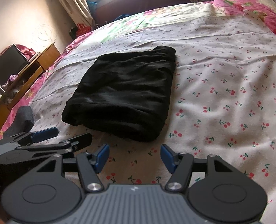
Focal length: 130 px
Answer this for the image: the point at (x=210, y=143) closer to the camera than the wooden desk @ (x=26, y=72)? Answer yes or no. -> Yes.
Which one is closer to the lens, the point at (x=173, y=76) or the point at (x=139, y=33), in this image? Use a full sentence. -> In the depth comparison of the point at (x=173, y=76) and the point at (x=139, y=33), the closer one is the point at (x=173, y=76).
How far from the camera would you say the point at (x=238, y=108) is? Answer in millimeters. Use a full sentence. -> The point at (x=238, y=108) has a depth from the camera of 175 millimetres.
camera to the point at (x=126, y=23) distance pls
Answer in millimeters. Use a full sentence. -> The range from the camera to the point at (x=126, y=23) is 871 millimetres.
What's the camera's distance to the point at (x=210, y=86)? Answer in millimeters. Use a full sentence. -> The camera's distance to the point at (x=210, y=86) comes out to 219 millimetres.
